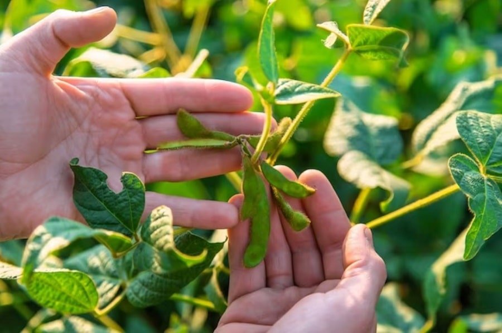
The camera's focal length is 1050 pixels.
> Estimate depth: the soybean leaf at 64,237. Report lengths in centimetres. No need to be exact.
51 centimetres
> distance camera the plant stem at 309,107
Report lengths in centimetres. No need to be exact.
63 centimetres
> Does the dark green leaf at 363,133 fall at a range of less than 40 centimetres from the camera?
no
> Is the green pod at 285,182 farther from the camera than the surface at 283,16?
no
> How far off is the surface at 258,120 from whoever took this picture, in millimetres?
701 millimetres
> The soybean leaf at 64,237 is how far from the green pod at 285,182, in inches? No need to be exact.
7 inches
